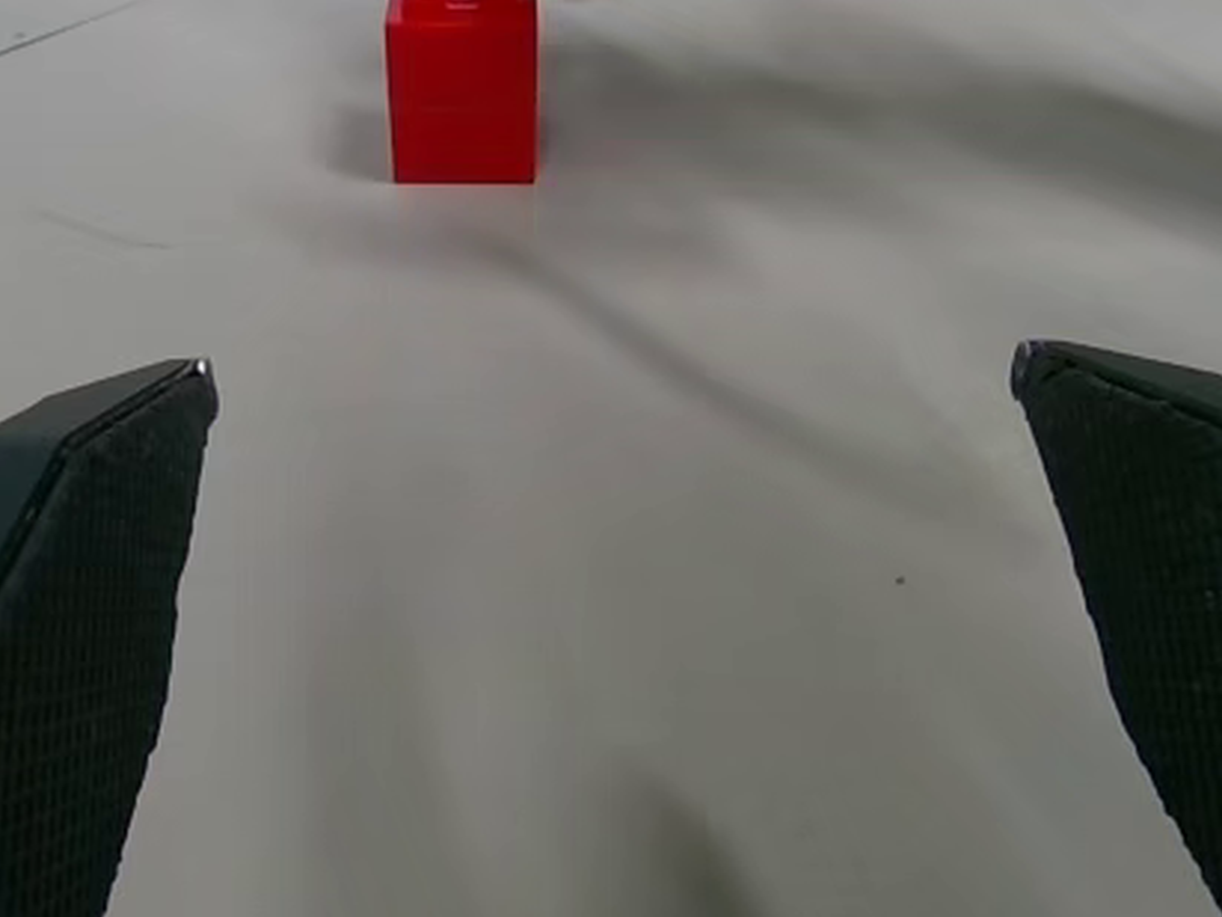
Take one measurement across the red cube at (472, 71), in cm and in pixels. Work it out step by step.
True size ~ 3.1 cm
Edge pixels: (387, 71), (538, 71)
Size in pixels = 538 - 387 = 151 px
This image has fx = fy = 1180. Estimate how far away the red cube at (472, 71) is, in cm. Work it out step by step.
Distance from the camera = focal length * true size / size in pixels = 1180 * 3.1 / 151 = 24.2 cm
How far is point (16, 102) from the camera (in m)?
0.287
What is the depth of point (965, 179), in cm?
26.4
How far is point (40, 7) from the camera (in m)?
0.328
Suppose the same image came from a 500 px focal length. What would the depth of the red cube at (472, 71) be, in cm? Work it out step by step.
Distance from the camera = focal length * true size / size in pixels = 500 * 3.1 / 151 = 10.3 cm
